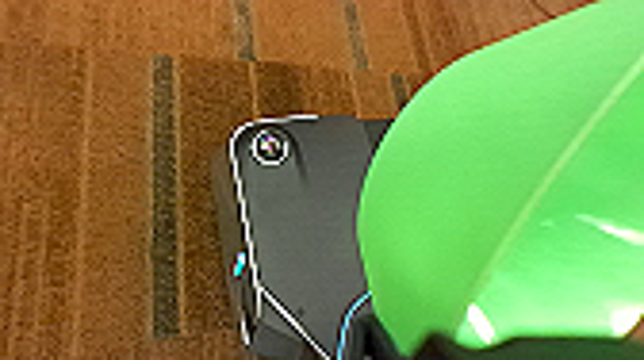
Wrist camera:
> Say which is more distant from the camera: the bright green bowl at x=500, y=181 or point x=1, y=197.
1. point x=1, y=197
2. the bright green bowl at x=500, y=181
1
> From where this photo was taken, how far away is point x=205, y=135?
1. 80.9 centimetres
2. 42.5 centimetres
1
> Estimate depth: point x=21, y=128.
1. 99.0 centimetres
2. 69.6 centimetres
2
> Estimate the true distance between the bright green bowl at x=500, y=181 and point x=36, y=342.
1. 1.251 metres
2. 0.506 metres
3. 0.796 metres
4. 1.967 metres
3
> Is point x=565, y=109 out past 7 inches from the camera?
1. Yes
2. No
2
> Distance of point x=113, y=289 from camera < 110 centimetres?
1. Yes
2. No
1
